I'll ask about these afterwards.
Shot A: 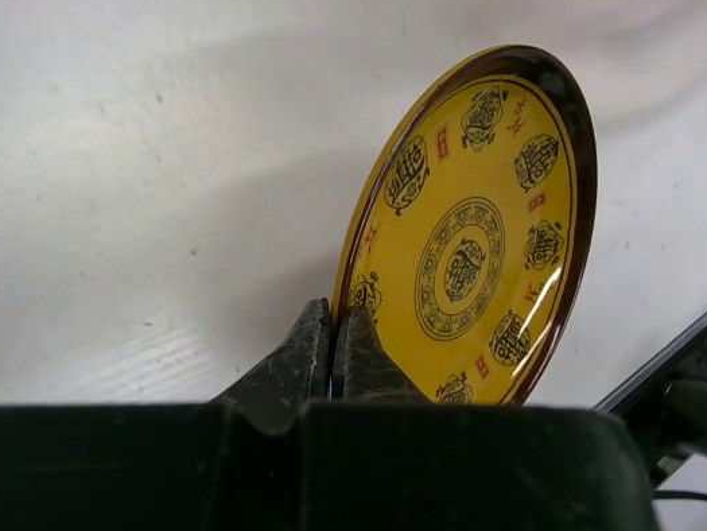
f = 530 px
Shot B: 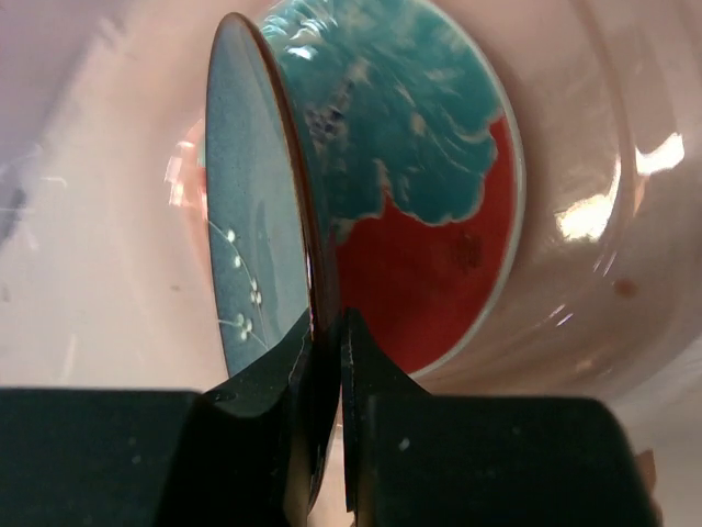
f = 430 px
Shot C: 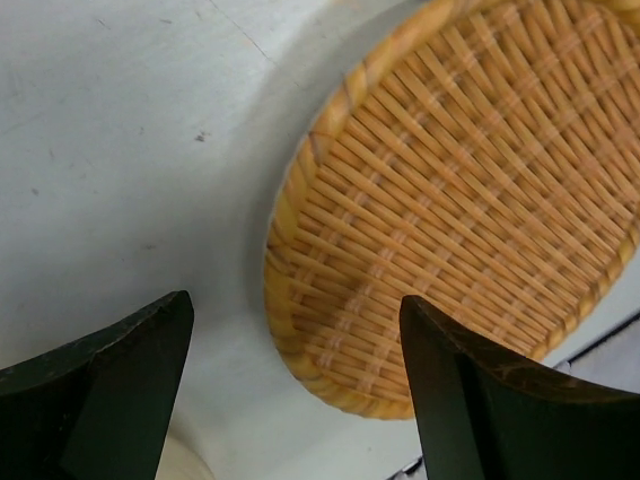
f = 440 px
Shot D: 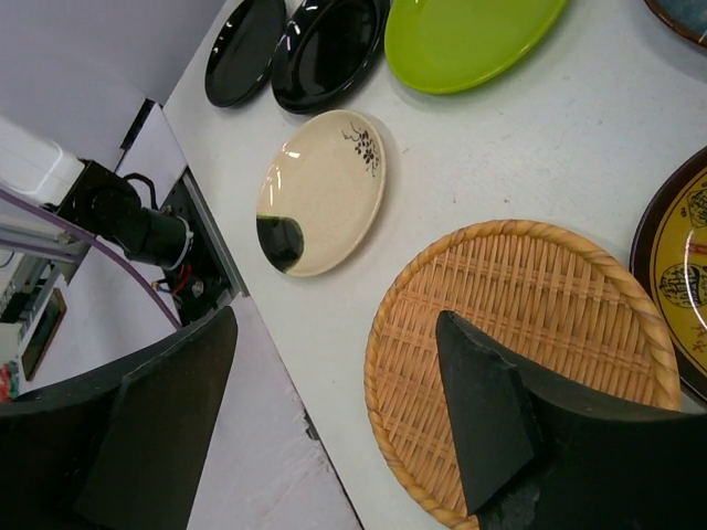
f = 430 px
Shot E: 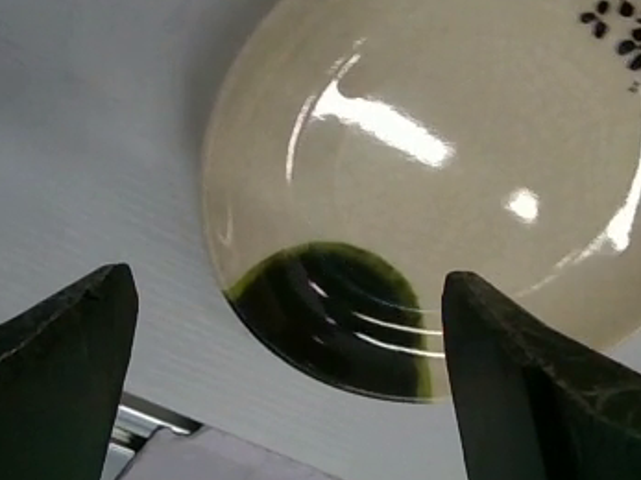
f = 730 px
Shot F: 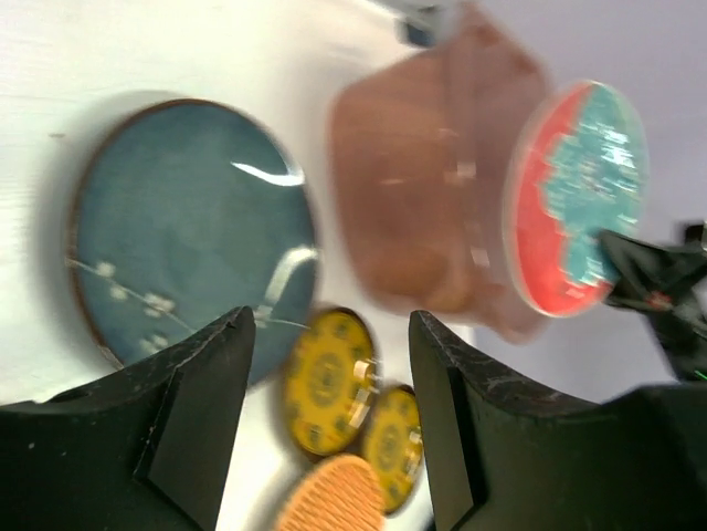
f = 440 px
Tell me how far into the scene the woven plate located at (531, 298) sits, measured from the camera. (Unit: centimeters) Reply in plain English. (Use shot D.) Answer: It's roughly 24.6 centimetres from the lens.
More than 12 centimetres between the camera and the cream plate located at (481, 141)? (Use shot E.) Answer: Yes.
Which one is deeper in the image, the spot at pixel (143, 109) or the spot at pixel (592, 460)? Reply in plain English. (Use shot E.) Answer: The spot at pixel (143, 109), I'd say.
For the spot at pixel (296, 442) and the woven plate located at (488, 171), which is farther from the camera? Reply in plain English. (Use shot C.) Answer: The spot at pixel (296, 442) is deeper.
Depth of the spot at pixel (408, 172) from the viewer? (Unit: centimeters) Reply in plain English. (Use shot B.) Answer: The spot at pixel (408, 172) sits about 21.5 centimetres away.
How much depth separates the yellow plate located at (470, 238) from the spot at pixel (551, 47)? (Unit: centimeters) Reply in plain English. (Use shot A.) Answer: That's about 16.5 centimetres.
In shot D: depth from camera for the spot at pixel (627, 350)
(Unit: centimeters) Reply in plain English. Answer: That's 20.6 centimetres.
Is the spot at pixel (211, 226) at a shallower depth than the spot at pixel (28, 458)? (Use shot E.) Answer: No.
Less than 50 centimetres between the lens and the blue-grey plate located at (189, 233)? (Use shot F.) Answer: Yes.
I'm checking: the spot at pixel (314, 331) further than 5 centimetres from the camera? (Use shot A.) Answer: Yes.
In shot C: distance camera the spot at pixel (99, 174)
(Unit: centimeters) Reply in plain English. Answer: Somewhere near 12.3 centimetres.
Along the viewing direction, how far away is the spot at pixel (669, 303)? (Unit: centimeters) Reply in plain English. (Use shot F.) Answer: About 43.3 centimetres from the camera.
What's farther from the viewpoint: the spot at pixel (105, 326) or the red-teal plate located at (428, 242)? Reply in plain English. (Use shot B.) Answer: The spot at pixel (105, 326) sits farther back.
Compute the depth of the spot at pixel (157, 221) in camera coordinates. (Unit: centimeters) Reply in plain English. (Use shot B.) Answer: That's 38.5 centimetres.
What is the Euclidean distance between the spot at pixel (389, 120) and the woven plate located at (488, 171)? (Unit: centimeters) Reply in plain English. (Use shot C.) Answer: 5.3 centimetres
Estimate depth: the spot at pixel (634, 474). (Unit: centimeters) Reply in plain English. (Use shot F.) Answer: Its depth is about 3.8 centimetres.
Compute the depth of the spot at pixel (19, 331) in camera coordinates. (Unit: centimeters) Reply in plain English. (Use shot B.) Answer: The camera is 66.3 centimetres from the spot at pixel (19, 331).
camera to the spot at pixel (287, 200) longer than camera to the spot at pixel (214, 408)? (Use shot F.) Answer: Yes.
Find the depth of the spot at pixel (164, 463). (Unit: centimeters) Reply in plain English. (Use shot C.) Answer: That's 16.9 centimetres.
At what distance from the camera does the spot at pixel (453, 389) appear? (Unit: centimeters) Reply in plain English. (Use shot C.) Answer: Looks like 9.3 centimetres.
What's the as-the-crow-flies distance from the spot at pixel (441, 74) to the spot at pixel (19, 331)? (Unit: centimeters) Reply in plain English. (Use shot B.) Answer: My estimate is 74.9 centimetres.
